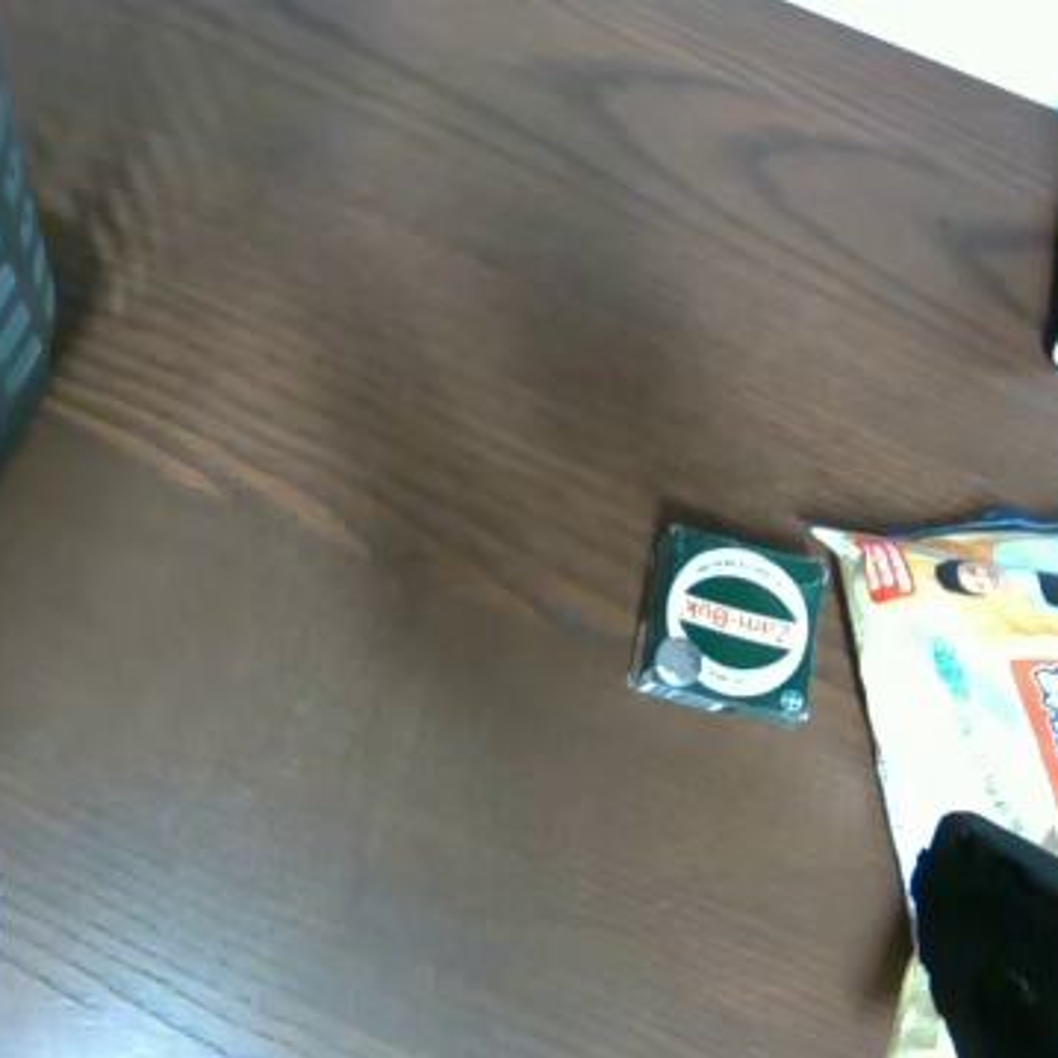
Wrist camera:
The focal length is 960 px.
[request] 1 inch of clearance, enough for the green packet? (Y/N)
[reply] N
